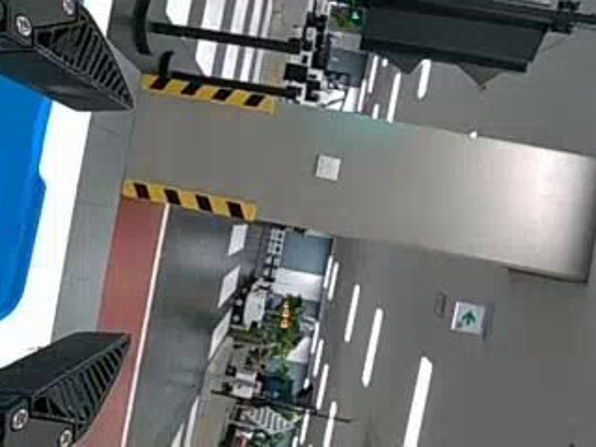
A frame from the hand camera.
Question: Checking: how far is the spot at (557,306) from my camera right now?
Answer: It's roughly 2419 mm from the lens.

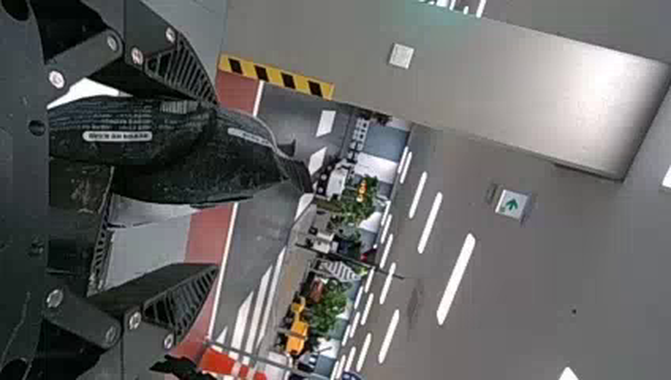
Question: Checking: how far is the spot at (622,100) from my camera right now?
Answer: It's roughly 1954 mm from the lens.

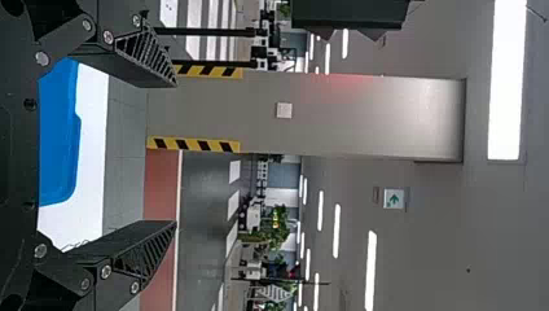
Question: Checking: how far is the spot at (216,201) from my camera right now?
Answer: It's roughly 4624 mm from the lens.

